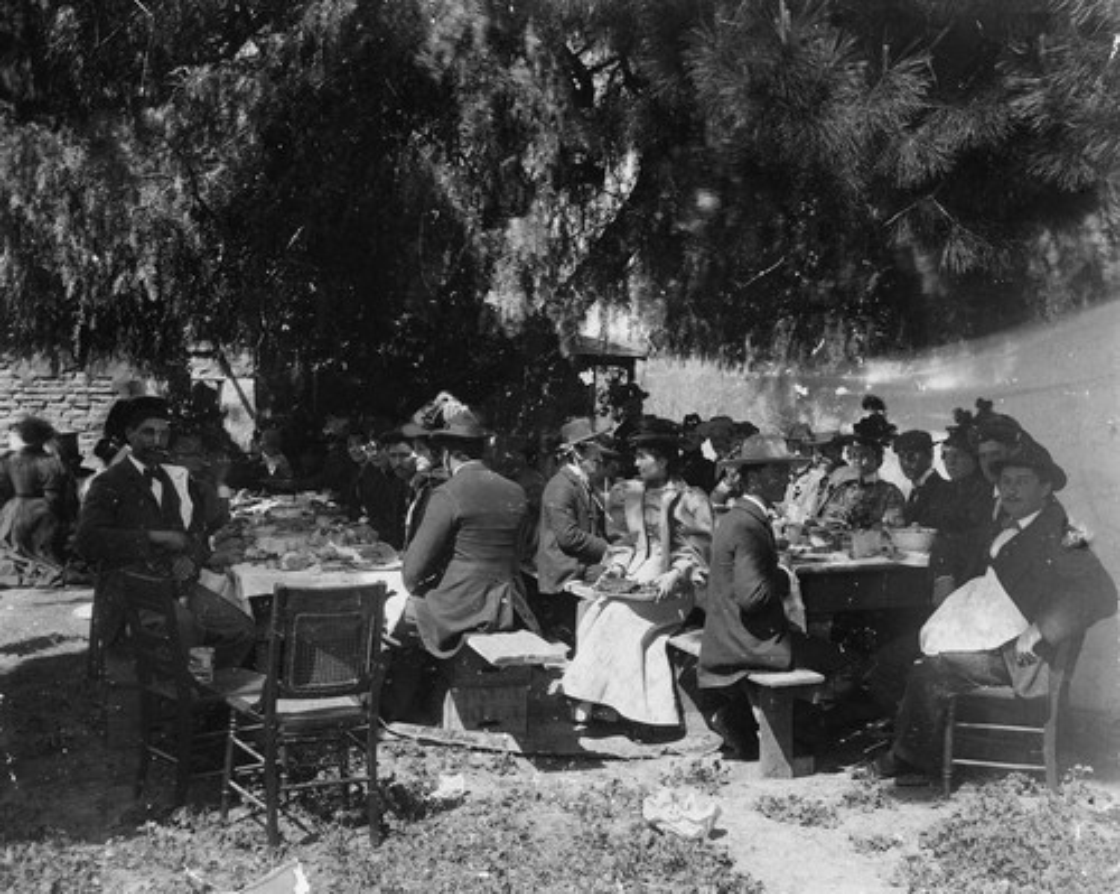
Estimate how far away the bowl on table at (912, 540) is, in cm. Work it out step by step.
Opposite edges: (889, 536), (934, 537)
Physical span ≈ 26.2 cm
Apparent span = sqrt((934 - 889)^2 + (537 - 536)^2) = 45 px
Focal length ≈ 1290 px
Depth = focal length * physical span / apparent span = 1290 * 26.2 / 45 = 751.1 cm
